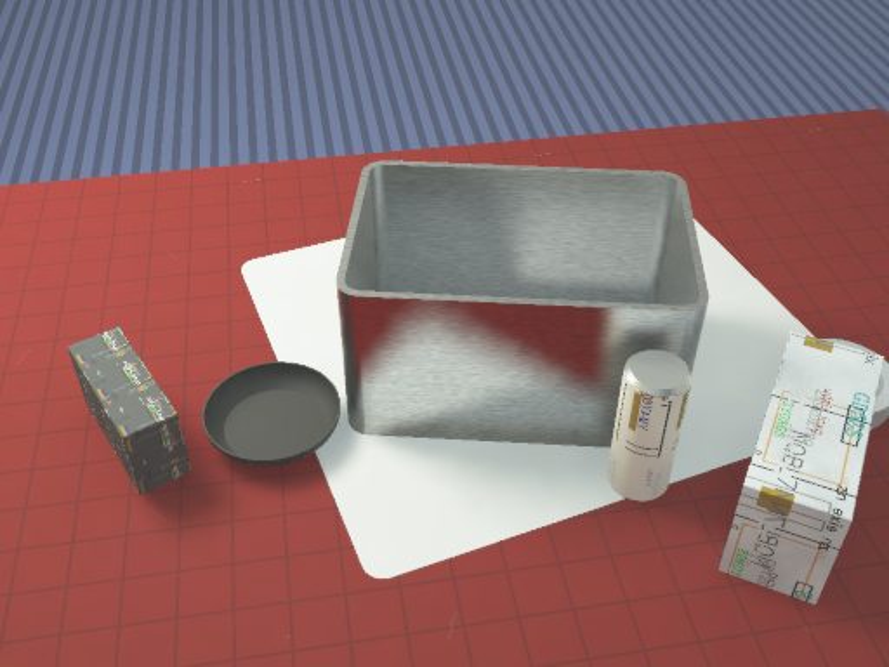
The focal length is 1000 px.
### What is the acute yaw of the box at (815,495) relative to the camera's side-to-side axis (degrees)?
65

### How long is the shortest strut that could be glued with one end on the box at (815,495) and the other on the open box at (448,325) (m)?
0.07

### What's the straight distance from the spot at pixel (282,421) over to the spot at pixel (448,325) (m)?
0.20

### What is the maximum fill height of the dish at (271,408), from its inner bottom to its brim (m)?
0.02

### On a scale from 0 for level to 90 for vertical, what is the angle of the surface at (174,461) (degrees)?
90

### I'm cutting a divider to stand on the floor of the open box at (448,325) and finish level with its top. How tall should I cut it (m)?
0.16

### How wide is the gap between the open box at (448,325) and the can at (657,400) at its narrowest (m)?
0.01

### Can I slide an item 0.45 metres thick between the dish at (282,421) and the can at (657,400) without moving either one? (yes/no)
No.

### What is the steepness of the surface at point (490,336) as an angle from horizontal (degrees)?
90

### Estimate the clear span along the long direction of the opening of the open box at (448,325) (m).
0.29

